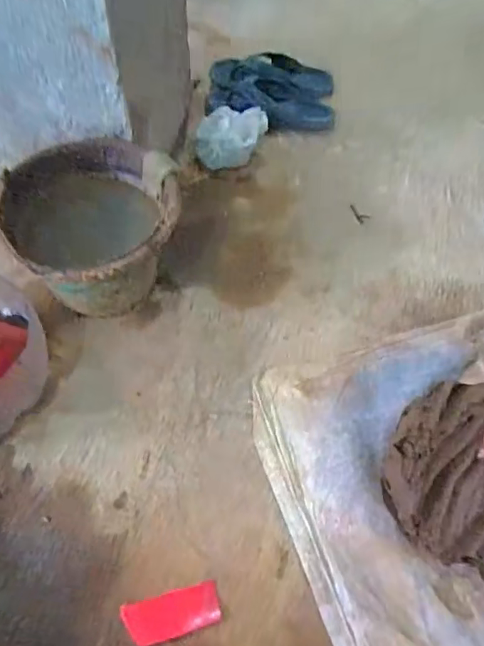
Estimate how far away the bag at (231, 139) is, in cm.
90.6
